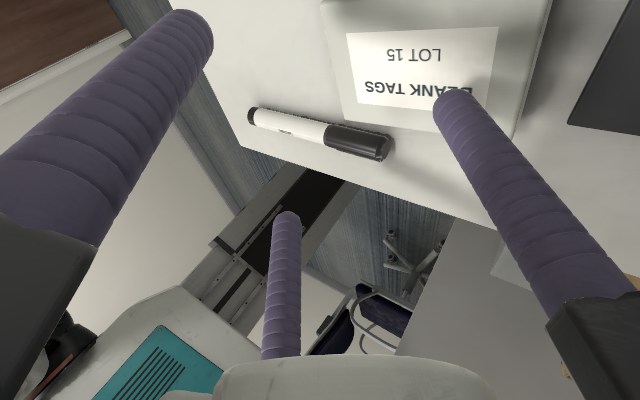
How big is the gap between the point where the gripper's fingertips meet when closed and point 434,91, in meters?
0.07

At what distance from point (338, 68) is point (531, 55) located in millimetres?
93

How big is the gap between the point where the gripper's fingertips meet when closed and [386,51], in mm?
56

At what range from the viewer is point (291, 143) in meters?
0.29

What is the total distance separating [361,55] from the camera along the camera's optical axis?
0.15 m

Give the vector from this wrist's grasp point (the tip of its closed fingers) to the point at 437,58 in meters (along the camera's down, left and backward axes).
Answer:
(-0.033, -0.057, 0.003)

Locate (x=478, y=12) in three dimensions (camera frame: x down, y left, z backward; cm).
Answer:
(-7.3, -6.2, -11.4)

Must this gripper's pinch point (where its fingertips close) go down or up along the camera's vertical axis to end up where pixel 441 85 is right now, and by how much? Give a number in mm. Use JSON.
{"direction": "up", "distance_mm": 24}

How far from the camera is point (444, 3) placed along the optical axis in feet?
0.39

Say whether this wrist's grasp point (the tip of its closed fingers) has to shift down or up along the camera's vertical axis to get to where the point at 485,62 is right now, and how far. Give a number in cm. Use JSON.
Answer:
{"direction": "up", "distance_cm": 2.7}

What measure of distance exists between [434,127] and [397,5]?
0.06 meters

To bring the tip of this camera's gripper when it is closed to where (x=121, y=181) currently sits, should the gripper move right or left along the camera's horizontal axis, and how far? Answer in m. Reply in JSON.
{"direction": "left", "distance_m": 0.031}

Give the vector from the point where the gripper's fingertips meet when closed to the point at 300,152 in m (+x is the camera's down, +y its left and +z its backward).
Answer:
(-0.016, 0.016, -0.155)

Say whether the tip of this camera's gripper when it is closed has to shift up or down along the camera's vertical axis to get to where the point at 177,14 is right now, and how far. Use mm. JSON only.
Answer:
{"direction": "up", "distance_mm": 24}

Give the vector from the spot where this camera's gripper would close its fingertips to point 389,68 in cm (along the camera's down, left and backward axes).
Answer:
(-3.6, -3.9, -1.4)

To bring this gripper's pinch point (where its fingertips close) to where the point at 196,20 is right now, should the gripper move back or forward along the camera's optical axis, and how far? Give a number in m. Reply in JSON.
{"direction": "back", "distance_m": 0.045}

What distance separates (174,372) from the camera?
49.4 cm

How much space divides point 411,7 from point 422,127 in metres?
0.06

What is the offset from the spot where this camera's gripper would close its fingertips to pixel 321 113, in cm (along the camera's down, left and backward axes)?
(-3.8, -0.4, -9.8)

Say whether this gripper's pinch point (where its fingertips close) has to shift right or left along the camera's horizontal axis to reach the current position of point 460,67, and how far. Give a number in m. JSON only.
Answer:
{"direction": "right", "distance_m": 0.066}
